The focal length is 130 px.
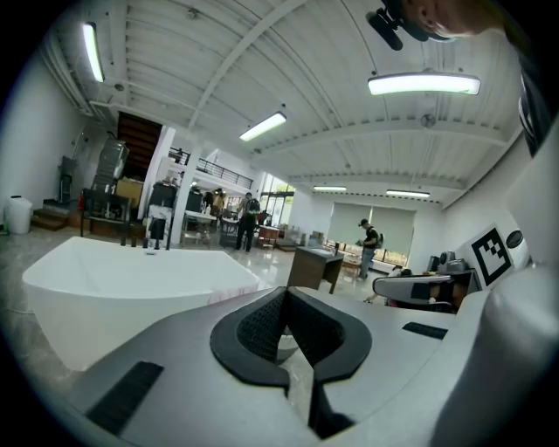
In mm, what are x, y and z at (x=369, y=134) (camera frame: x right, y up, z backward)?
(1309, 1378, -1620)

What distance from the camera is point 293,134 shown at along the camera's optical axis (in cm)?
250.4

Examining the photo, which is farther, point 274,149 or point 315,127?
point 274,149

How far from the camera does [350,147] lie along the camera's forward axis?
2.443m

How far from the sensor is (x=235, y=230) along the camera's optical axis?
382.1cm

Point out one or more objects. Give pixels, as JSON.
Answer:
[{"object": "tub", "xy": [122, 289]}]

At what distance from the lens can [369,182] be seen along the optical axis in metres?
3.236

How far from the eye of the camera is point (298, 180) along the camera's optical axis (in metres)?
4.873

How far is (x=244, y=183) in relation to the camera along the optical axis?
6.504 metres

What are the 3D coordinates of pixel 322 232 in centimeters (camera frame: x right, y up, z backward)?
(158.8, -43.3, -539.5)

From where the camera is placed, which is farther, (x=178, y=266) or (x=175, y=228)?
(x=175, y=228)

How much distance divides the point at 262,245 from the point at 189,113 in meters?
4.294

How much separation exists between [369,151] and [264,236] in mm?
3821

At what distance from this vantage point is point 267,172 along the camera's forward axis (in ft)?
14.219

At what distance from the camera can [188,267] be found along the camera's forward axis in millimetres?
841

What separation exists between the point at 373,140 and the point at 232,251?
4.079 m

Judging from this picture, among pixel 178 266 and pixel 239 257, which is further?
pixel 239 257

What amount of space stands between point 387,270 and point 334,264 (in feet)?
12.124
